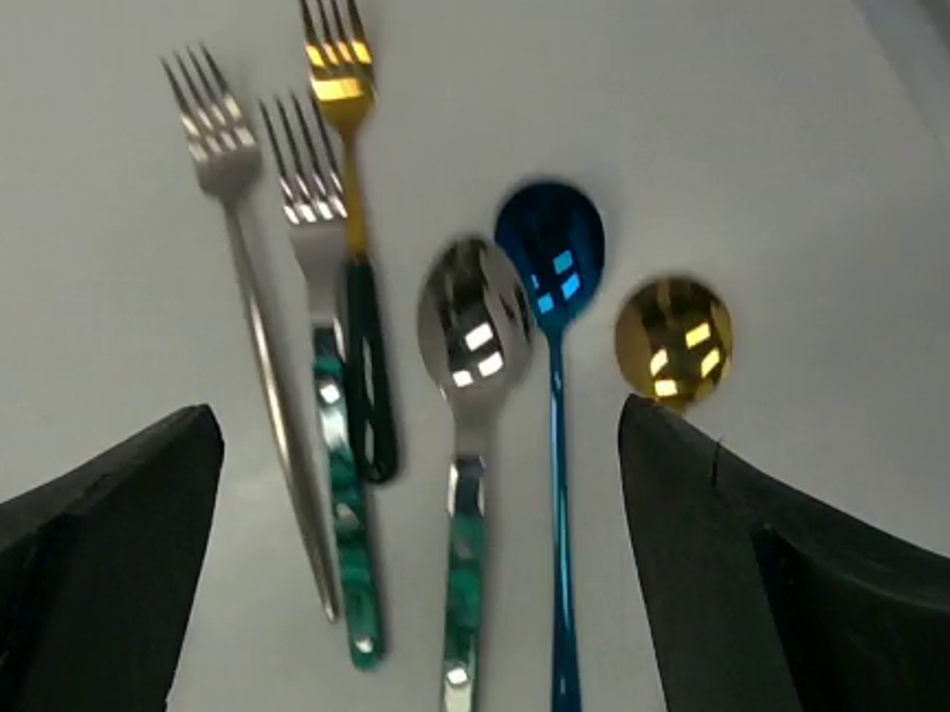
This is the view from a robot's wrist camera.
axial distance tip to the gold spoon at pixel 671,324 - 12.5 cm.
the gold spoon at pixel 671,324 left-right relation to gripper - Right.
